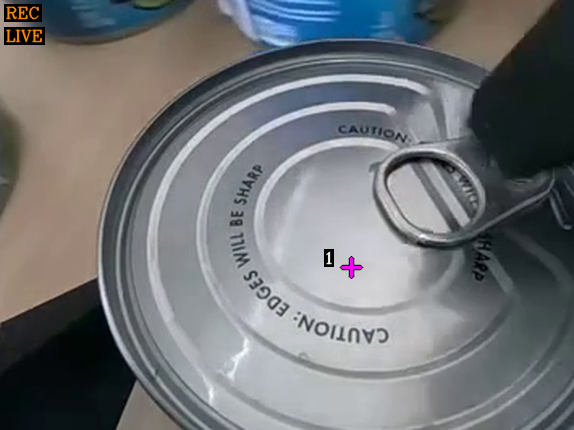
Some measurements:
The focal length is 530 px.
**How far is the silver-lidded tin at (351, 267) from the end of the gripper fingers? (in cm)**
3

